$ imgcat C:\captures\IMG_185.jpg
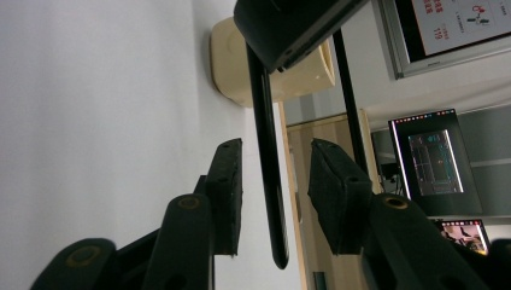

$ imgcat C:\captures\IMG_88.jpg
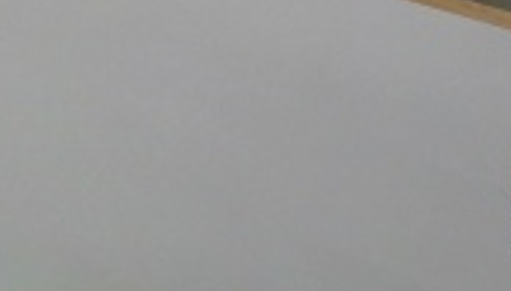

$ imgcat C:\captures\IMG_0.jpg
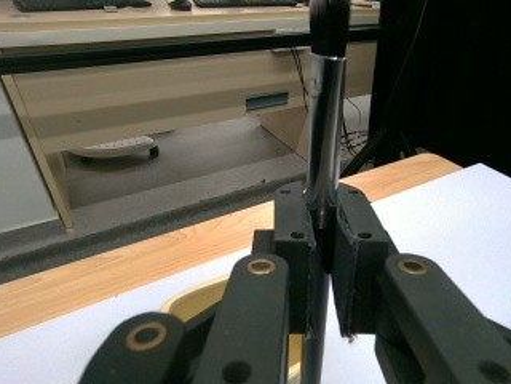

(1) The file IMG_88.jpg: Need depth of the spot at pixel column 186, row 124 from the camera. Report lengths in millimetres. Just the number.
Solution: 262
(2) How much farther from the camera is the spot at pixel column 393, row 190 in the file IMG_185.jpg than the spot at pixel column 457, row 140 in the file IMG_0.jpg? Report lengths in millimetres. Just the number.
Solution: 470
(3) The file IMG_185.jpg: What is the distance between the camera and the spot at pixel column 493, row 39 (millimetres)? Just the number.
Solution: 1277
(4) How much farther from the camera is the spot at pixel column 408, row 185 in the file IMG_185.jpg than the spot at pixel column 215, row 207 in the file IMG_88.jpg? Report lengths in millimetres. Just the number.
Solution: 1337
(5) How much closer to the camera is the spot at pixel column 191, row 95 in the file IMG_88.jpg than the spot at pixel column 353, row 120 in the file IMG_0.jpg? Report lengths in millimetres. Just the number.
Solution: 1686
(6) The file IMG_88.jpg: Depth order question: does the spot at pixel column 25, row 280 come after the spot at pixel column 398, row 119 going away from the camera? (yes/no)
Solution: no
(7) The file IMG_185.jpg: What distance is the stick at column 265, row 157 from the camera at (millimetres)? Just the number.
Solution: 103
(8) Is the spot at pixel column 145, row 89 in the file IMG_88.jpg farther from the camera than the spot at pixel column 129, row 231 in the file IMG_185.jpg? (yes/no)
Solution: yes
